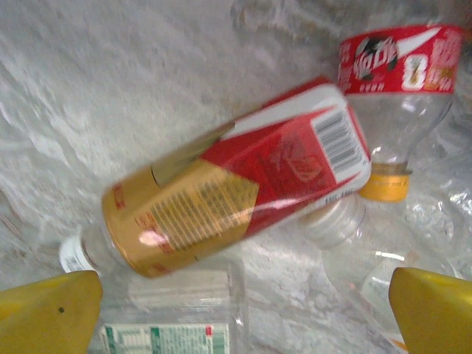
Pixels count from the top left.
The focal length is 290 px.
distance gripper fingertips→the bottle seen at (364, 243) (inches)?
4.4 inches
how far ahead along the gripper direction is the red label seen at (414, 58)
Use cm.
8.2 centimetres
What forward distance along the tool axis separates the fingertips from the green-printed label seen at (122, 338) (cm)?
3.8 centimetres
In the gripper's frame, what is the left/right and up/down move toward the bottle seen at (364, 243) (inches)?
right 2.9 inches, down 1.6 inches
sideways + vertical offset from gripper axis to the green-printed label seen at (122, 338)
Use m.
left 0.069 metres, down 0.082 metres
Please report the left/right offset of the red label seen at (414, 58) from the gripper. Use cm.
right 8.2 centimetres
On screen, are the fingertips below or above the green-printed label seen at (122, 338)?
above
